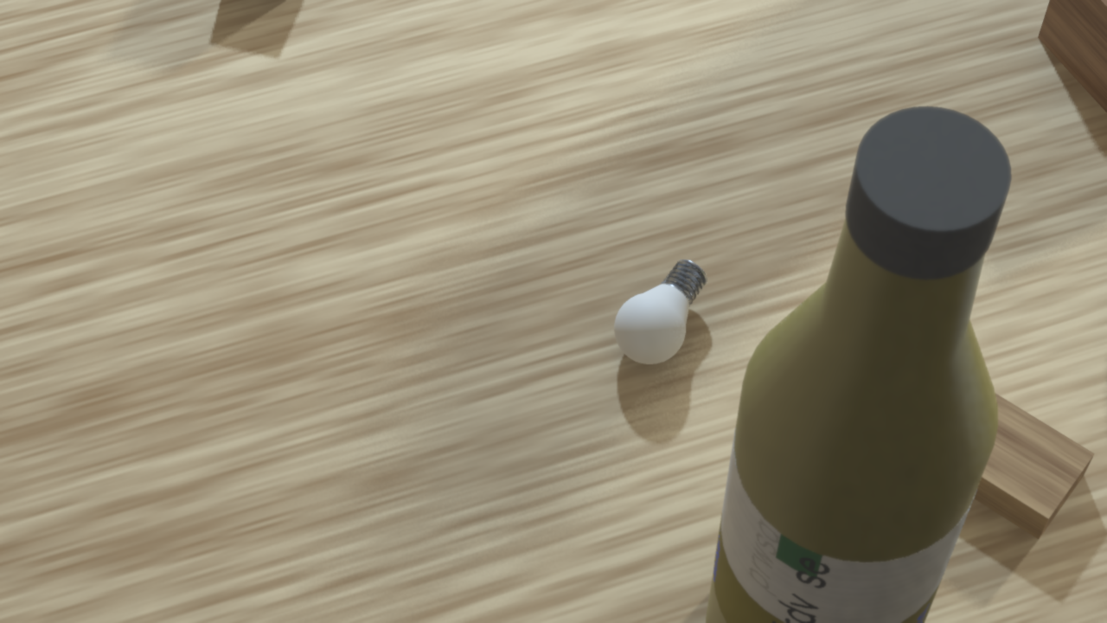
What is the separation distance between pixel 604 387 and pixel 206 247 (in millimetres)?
142

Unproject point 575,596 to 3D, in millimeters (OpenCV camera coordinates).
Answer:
(7, 85, 581)

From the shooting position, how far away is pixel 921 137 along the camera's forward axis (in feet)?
1.26

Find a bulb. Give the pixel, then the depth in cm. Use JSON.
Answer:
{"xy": [659, 315], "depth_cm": 60.8}

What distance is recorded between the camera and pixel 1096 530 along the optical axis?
0.59 meters

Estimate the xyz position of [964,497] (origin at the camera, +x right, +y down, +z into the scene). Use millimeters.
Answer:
(95, 43, 451)

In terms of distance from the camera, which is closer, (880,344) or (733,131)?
(880,344)

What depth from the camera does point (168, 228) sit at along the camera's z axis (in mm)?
653

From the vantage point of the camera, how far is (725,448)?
1.993 ft

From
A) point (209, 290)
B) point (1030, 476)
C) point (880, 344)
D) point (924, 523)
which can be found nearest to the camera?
point (880, 344)

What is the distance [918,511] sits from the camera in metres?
0.44

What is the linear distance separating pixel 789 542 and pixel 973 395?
0.201 ft

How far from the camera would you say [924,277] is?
1.261 feet

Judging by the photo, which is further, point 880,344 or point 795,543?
point 795,543

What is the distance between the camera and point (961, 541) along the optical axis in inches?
23.24

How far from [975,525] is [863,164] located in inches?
9.58

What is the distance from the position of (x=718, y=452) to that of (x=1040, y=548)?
0.10m

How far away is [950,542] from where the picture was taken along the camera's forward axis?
1.555 feet
